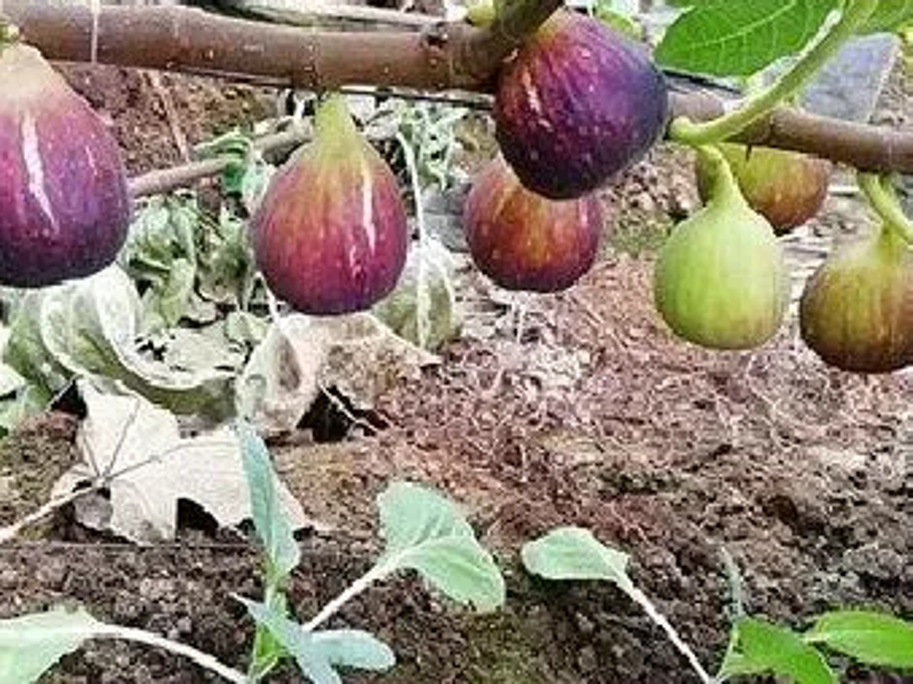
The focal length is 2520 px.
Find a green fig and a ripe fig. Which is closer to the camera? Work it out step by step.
Green fig: pixel (723, 270), depth ~ 75.4 cm
Ripe fig: pixel (30, 181), depth ~ 61.2 cm
Compare the depths: 61.2 < 75.4
Closer: ripe fig
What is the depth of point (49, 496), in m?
0.825
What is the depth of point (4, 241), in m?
0.611
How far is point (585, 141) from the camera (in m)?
0.639
